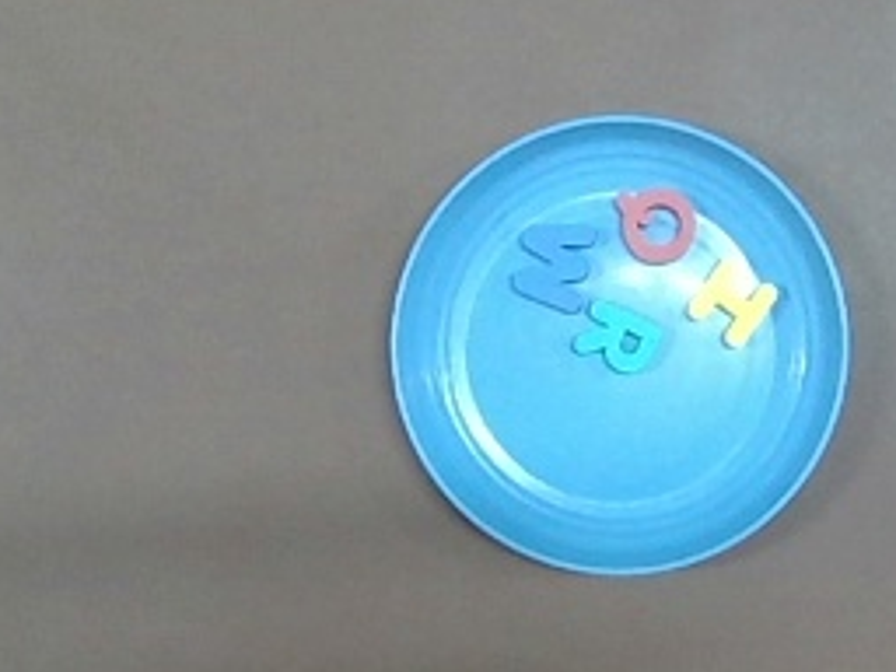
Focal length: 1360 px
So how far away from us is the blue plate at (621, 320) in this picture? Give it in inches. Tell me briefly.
The blue plate at (621, 320) has a depth from the camera of 23.7in.
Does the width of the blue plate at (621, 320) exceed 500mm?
No.
